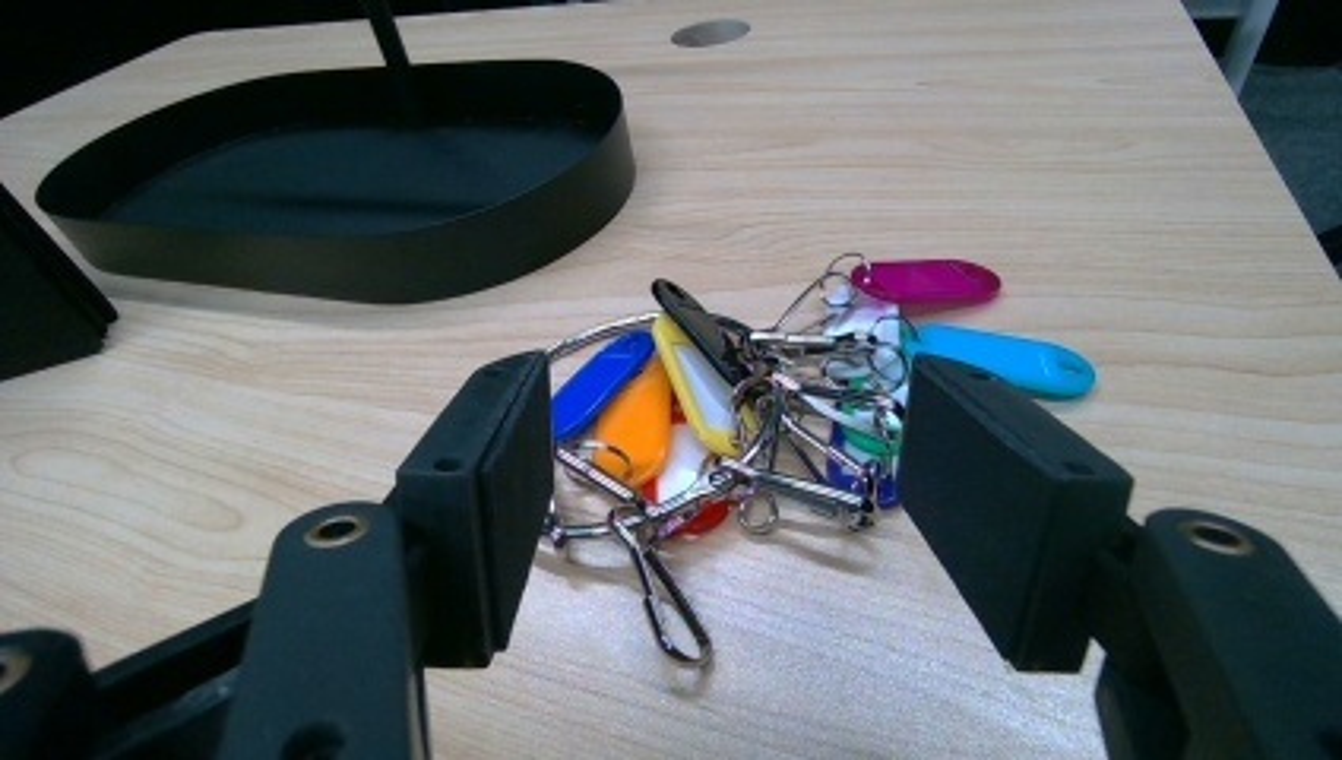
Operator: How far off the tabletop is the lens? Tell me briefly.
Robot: The camera is at 13.7 cm.
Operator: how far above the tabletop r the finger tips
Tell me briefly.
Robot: The drop is 5.5 cm.
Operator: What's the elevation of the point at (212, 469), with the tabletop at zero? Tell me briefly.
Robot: Its height is 0.0 cm.
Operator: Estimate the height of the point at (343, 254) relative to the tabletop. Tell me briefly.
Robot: Its height is 2.2 cm.
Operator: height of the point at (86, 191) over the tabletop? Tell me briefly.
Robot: It's 1.5 cm up.
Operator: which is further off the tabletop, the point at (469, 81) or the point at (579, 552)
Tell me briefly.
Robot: It's the point at (469, 81).
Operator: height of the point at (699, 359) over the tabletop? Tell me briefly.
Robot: It's 1.7 cm up.
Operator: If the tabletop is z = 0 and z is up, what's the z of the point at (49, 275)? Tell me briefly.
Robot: Its height is 2.9 cm.
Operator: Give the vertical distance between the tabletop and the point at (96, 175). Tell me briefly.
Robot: Its height is 1.7 cm.
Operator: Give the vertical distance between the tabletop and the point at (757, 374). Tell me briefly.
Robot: Its height is 1.5 cm.
